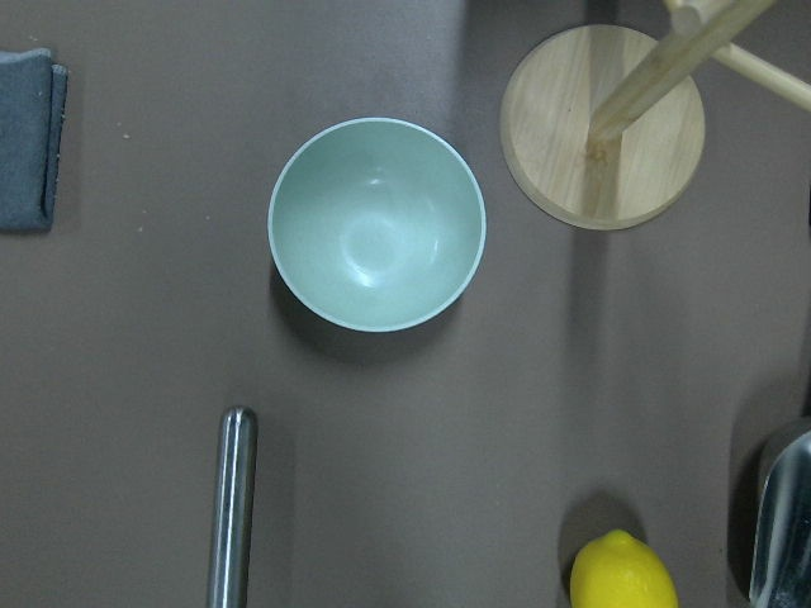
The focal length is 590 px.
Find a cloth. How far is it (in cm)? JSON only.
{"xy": [32, 81], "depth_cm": 40.2}
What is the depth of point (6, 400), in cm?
39.7
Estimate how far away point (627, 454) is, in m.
0.41
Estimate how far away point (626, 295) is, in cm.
42.3
